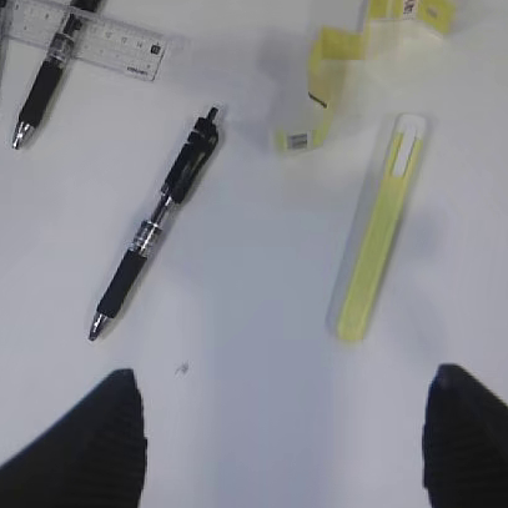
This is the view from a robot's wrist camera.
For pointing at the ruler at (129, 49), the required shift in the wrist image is up.
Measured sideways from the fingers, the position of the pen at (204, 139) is 38 millimeters to the left.
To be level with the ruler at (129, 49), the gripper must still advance 276 millimeters.
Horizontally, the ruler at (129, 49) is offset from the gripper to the left.
